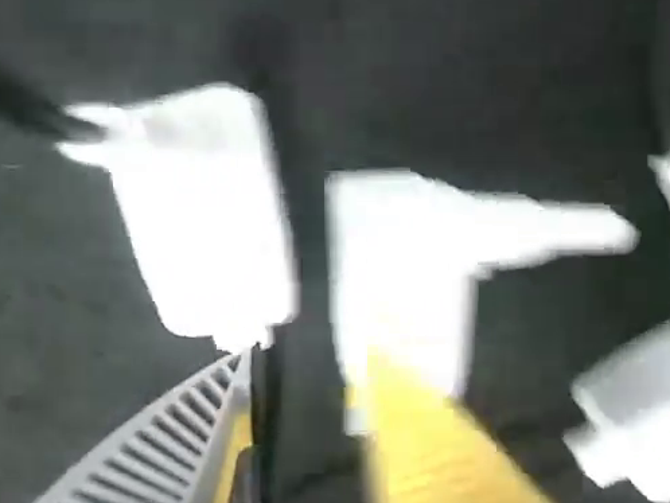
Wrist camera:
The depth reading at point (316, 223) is 13.9 cm.
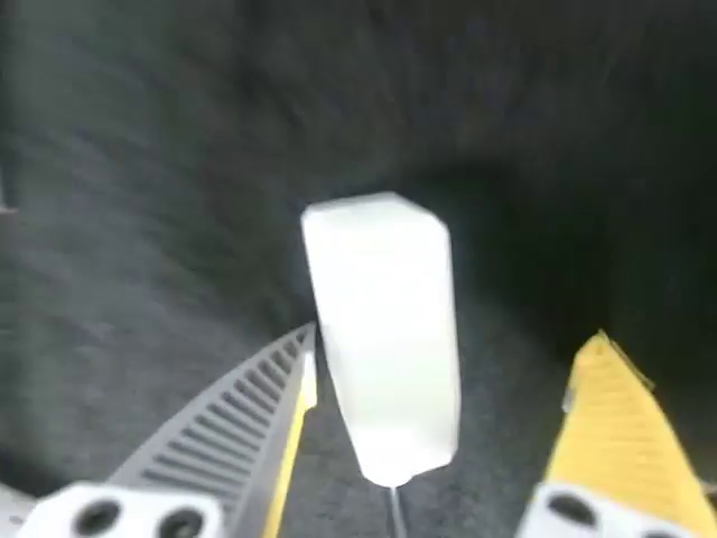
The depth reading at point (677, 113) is 9.7 cm.
